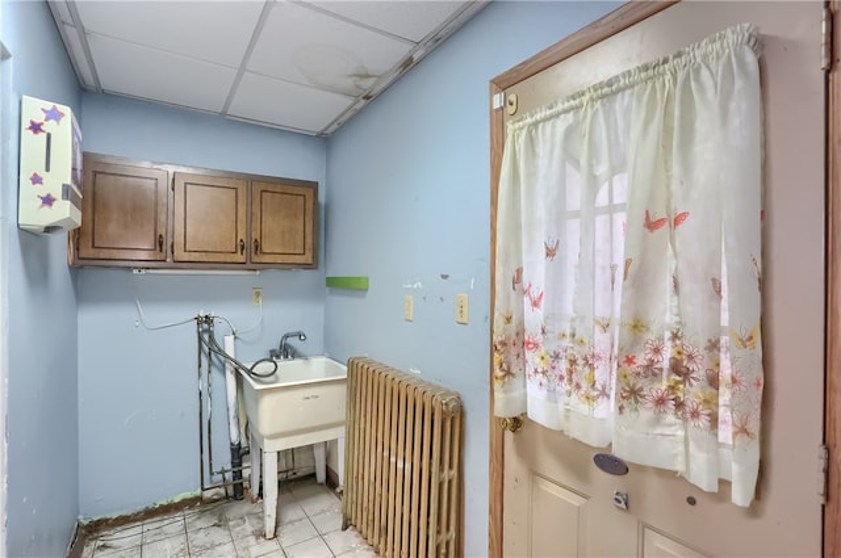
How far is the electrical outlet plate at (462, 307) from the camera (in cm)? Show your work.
Edges: (462, 293), (462, 324)
Physical size ~ 12.9 cm
Size in pixels = 324 - 293 = 31 px
Focal length ~ 400 px
Depth = focal length * physical size / size in pixels = 400 * 12.9 / 31 = 166.5 cm
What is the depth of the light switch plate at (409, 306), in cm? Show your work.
Edges: (408, 294), (408, 321)
Physical size ~ 13.5 cm
Size in pixels = 321 - 294 = 27 px
Depth = focal length * physical size / size in pixels = 400 * 13.5 / 27 = 200.0 cm
